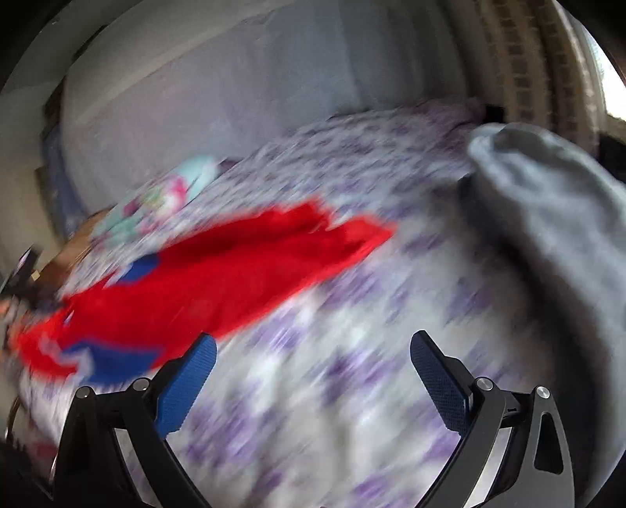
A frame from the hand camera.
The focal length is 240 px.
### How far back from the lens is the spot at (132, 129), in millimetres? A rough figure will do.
708 millimetres

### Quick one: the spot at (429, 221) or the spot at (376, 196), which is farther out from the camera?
The spot at (376, 196)

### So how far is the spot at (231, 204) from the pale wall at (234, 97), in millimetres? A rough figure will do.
488 millimetres

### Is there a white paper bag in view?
Nope

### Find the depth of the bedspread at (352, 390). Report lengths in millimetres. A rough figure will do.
141 millimetres

